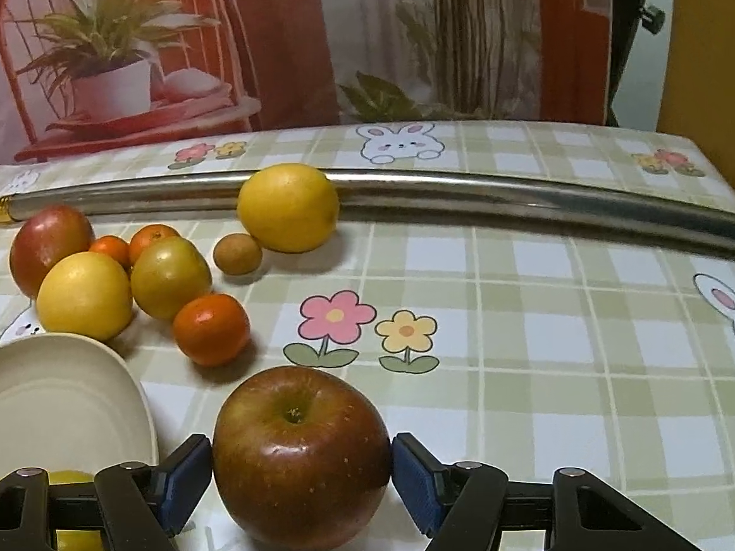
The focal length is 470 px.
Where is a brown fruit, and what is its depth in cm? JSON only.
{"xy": [236, 253], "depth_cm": 27.5}
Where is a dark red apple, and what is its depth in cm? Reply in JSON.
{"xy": [302, 457], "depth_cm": 11.9}
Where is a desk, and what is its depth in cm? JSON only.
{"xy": [545, 333], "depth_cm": 21.7}
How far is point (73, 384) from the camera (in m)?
0.236
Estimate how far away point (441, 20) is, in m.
0.479
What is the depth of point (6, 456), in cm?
21.7
